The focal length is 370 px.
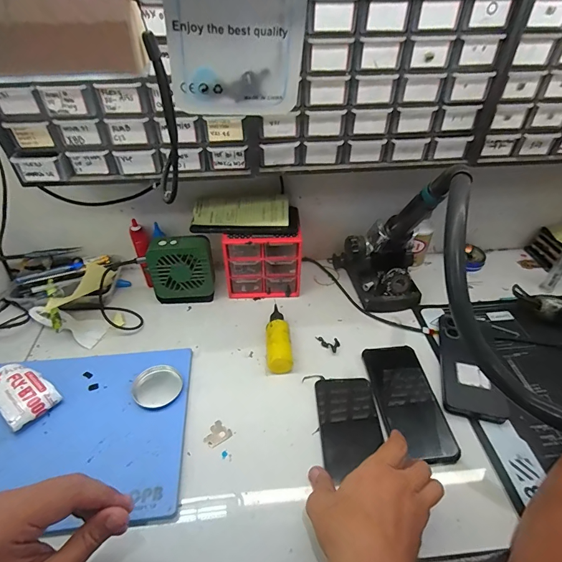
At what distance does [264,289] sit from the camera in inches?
25.02

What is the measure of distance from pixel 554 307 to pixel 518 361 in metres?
0.118

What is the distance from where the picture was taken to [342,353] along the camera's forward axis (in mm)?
552

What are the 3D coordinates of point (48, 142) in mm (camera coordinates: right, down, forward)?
(-277, -165, 437)

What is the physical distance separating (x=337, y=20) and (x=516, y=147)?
0.962ft

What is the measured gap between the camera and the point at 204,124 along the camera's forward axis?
1.444 ft

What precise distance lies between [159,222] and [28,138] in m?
0.239

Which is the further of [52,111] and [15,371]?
[15,371]

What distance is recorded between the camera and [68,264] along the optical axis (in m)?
0.644

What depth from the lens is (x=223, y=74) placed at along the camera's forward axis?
227 millimetres

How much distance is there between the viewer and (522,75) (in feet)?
1.421

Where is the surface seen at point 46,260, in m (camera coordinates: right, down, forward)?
(-0.404, -0.036, 0.632)

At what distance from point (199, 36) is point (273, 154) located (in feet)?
0.837

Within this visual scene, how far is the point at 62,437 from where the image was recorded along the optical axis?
44.8 cm

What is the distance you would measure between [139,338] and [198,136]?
0.312 m

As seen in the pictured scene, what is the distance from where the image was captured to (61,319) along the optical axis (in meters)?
0.556

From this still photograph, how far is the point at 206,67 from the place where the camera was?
223 millimetres

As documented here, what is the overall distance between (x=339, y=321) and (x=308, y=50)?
0.379 meters

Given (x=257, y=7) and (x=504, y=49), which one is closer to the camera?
(x=257, y=7)

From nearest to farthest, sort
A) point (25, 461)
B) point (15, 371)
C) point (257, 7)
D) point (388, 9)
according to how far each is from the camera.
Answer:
point (257, 7) → point (388, 9) → point (25, 461) → point (15, 371)

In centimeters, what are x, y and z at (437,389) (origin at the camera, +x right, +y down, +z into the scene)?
(20.9, 14.5, 49.2)

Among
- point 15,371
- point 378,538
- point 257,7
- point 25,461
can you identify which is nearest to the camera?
point 257,7

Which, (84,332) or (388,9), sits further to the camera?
(84,332)
